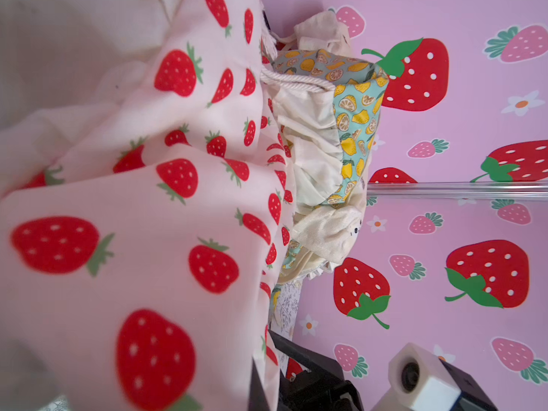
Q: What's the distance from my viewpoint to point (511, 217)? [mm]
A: Around 789 mm.
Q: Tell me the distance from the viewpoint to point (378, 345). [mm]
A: Around 743 mm.
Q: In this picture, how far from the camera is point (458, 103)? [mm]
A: Around 652 mm.
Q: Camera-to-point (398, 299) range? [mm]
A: Around 778 mm.
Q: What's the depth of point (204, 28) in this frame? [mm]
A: Around 105 mm.
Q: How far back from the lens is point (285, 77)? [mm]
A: Around 277 mm.
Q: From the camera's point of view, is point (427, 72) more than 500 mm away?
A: Yes.
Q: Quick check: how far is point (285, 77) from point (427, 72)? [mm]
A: Around 482 mm.
